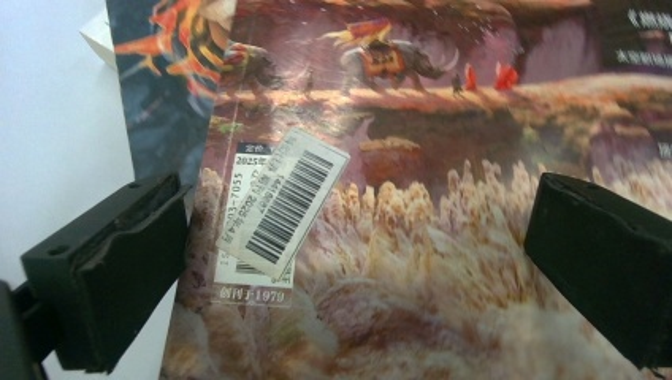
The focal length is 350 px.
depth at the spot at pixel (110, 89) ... 14 centimeters
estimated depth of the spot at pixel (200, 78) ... 10 centimeters
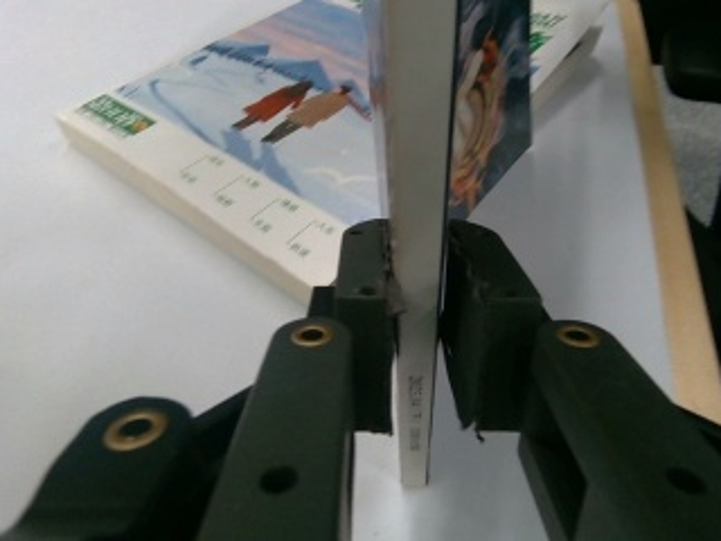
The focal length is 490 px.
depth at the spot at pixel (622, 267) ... 20 centimeters
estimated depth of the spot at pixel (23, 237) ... 22 centimeters
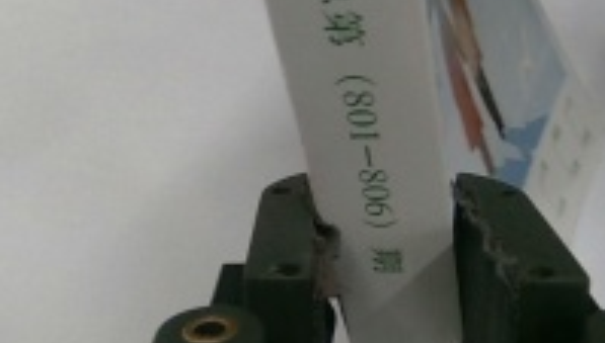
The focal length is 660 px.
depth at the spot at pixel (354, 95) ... 9 centimeters
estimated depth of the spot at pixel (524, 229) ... 9 centimeters
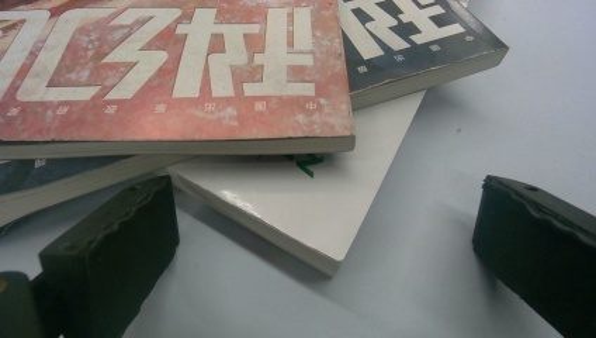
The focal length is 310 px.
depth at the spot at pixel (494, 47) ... 10 centimeters
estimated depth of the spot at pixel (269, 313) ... 8 centimeters
